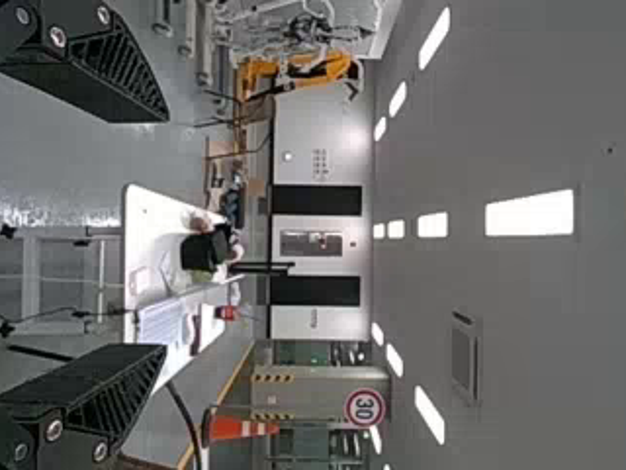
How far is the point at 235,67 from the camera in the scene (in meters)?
5.550

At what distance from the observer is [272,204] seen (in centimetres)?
886.9

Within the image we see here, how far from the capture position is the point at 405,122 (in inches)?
261.55

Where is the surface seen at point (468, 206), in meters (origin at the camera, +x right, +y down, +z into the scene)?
(1.510, -0.276, 4.082)

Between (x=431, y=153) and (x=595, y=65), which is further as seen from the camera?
(x=431, y=153)

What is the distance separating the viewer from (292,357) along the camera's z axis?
9.329m

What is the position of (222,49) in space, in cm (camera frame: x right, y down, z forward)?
(-107.1, -218.4, 498.2)

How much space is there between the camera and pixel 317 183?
28.836 ft

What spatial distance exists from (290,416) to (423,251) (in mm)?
3990

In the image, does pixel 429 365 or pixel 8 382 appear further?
pixel 429 365

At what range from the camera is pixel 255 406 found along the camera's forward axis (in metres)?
7.460

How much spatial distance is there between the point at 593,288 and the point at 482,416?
1.923 metres

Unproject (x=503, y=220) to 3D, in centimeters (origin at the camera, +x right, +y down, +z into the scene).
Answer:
(151.9, -11.7, 333.9)

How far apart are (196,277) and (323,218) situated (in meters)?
7.276

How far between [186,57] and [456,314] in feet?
11.806

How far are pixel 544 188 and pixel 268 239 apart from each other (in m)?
6.608

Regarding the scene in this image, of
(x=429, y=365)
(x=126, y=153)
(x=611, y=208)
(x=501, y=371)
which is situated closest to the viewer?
(x=611, y=208)

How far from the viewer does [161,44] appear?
129.83 inches

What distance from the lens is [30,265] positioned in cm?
118.2

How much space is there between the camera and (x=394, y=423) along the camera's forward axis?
7.240 meters

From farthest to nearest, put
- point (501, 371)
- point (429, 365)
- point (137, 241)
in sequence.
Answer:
point (429, 365)
point (501, 371)
point (137, 241)

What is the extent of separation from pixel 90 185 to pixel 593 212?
9.041 ft

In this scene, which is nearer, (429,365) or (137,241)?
(137,241)
